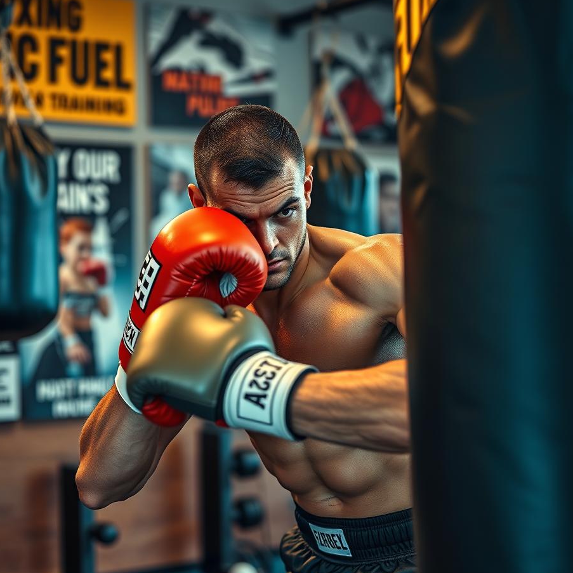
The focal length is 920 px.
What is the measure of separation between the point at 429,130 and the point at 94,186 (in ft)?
12.0

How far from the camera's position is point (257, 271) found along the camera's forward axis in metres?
1.44

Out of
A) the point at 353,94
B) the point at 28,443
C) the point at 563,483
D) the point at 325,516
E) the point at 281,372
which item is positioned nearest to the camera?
the point at 563,483

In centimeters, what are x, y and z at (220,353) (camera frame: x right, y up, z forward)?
(-8, -8, 111)

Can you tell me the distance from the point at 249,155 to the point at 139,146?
2.96 m

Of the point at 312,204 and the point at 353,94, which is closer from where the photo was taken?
the point at 312,204

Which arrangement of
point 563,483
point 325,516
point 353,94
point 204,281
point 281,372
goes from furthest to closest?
point 353,94 > point 325,516 > point 204,281 > point 281,372 > point 563,483

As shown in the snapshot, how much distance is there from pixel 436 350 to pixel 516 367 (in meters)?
0.08

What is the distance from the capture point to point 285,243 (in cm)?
172

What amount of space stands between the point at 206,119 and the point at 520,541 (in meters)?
4.07

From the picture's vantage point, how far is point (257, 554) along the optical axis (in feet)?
14.6

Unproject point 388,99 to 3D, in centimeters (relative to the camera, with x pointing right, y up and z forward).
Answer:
(59, 108, 534)

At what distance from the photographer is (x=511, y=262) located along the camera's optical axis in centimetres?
85

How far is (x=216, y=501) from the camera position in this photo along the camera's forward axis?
14.5 feet

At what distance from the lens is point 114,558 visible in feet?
14.4

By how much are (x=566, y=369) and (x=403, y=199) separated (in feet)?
0.83

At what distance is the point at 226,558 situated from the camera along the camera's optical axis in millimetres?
4416

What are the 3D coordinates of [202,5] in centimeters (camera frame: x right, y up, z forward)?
(-43, 145, 477)

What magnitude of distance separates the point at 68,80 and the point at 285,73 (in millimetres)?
1229

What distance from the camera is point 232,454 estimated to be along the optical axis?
4.45 meters

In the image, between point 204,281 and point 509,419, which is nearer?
point 509,419

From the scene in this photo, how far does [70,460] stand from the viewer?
430cm
